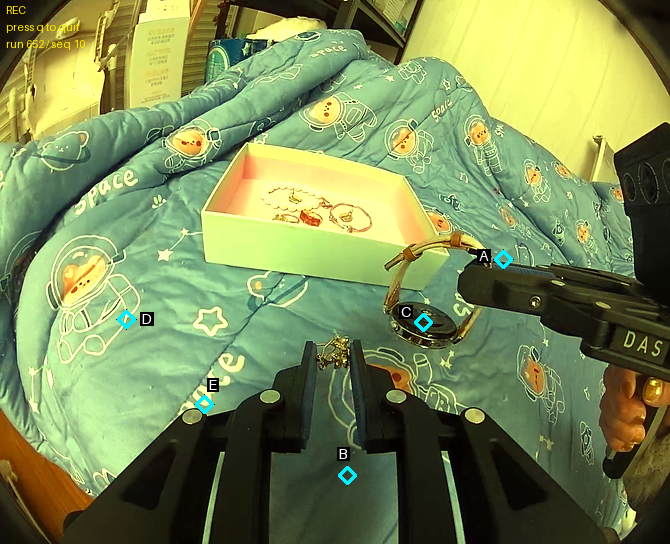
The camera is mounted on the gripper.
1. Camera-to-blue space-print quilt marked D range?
Roughly 0.127 meters
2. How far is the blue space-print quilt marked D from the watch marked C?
Roughly 0.185 meters
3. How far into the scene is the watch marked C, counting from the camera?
Roughly 0.130 meters
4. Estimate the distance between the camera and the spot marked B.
Roughly 0.113 meters
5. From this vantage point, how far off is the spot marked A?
Roughly 0.330 meters
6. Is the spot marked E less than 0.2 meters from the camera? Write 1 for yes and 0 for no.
1
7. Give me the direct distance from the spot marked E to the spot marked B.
Roughly 0.089 meters
